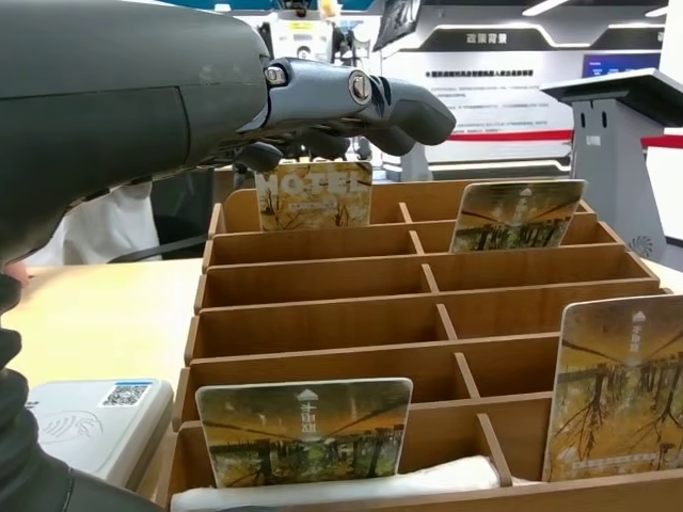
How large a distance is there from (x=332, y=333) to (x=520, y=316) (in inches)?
3.15

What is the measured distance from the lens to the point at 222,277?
20.3cm

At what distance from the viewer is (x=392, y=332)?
19.2cm

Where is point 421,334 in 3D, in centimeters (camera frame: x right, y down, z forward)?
(3.3, 3.3, 19.4)

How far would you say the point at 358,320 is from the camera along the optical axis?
189 mm

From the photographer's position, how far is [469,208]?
0.648ft

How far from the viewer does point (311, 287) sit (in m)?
0.21

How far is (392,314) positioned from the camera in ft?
0.62

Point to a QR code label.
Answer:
(126, 395)

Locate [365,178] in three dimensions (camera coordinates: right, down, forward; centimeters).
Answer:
(1.1, -3.6, 21.5)

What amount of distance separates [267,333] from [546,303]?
0.386 ft

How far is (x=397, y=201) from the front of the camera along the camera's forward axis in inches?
9.89

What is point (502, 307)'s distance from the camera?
0.20m
